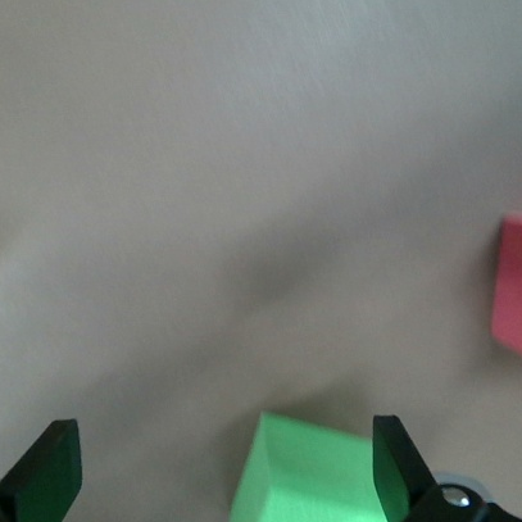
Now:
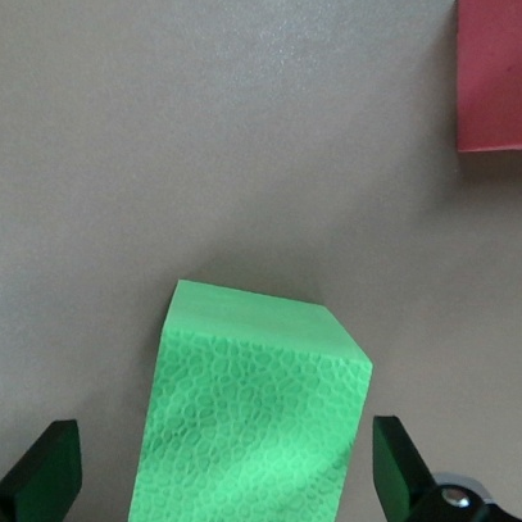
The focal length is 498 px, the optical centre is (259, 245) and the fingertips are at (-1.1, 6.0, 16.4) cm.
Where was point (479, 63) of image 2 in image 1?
[514, 281]
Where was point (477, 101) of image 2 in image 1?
[510, 308]
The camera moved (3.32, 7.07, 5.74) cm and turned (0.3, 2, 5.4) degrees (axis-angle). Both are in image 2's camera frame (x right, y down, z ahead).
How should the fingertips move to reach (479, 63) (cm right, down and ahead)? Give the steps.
In image 1: (514, 281)
Lens distortion: small
Corrected for the turn = (514, 281) rotated by (-0.3, -2, -5.4) degrees = (495, 260)
Shift in y = 260 - 63 = 197 px
Pixels from centre = 260 - 245 = 15 px
Depth = (focal length · move down - pixels from centre · move ahead) / shift = (498 · 7.07 - 15 · 5.74) / 197 = (3520.86 - 86.1) / 197 = 3434.76 / 197 = 17.4 cm
Right of the camera = (x - centre x) · depth / focal length = (479 - 259) · 17.4 / 498 = 7.7 cm
Down from the camera = (y - centre y) · depth / focal length = (63 - 245) · 17.4 / 498 = -6.4 cm
From the fingertips = (right, down, depth) - fingertips = (7.7, -6.4, 17.4) - (-1.1, 6.0, 16.4) = (8.8, -12.4, 1.0) cm
Is that point where the fingertips would close? no
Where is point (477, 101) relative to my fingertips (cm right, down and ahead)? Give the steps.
In image 1: (510, 308)
Lens distortion: small
Corrected for the turn = (510, 308) rotated by (-0.3, -2, -5.4) degrees = (494, 287)
Shift in y = 287 - 101 = 186 px
Pixels from centre = 287 - 245 = 42 px
Depth = (focal length · move down - pixels from centre · move ahead) / shift = (498 · 7.07 - 42 · 5.74) / 186 = (3520.86 - 241.08) / 186 = 3279.78 / 186 = 17.6 cm
Right of the camera = (x - centre x) · depth / focal length = (477 - 259) · 17.6 / 498 = 7.7 cm
Down from the camera = (y - centre y) · depth / focal length = (101 - 245) · 17.6 / 498 = -5.1 cm
From the fingertips = (right, down, depth) - fingertips = (7.7, -5.1, 17.6) - (-1.1, 6.0, 16.4) = (8.8, -11.1, 1.2) cm
Is that point where the fingertips would close? no
